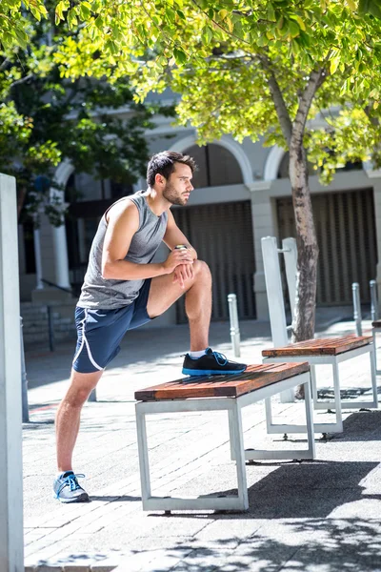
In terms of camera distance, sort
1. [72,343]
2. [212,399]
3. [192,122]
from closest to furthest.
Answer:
[212,399] < [192,122] < [72,343]

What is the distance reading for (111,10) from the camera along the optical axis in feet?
23.1

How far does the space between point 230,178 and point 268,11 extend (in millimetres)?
22865

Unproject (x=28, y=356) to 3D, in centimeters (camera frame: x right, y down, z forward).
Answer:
(-321, 138, 1925)

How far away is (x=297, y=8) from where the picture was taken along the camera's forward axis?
5352mm

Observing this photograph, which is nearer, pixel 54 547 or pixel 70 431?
pixel 54 547

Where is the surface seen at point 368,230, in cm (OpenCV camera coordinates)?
(489, -154, 2686)

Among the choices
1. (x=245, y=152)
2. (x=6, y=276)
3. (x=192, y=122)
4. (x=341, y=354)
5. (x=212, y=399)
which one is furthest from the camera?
(x=245, y=152)

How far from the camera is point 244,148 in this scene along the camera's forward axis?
87.4 ft

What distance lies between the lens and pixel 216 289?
27.9 m

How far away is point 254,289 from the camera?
26.2 metres

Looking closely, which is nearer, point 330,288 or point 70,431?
point 70,431

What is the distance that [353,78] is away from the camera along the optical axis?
7.48 metres

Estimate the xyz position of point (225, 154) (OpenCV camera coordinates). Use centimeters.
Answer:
(98, -368, 2738)

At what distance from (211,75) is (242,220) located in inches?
660

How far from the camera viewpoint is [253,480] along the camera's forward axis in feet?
17.2

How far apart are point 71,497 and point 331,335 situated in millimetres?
13611

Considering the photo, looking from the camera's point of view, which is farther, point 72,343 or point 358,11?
point 72,343

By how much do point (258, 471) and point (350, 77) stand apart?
8.70 feet

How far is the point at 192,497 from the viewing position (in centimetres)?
462

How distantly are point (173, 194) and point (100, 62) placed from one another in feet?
20.9

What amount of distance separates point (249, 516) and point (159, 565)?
0.84 metres

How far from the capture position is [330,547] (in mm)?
3682
